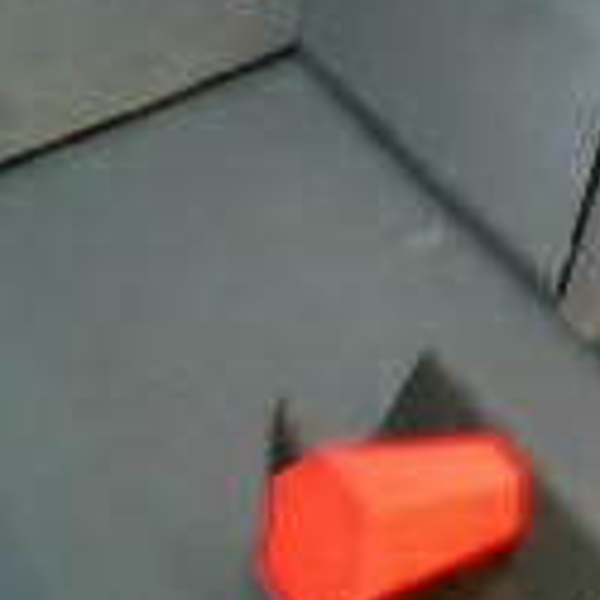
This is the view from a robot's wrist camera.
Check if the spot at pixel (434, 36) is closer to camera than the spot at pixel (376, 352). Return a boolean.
false
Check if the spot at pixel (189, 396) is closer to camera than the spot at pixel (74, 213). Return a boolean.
true
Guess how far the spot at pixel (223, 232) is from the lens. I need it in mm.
468
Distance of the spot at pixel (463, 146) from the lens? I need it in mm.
504
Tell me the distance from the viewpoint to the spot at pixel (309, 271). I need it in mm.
459
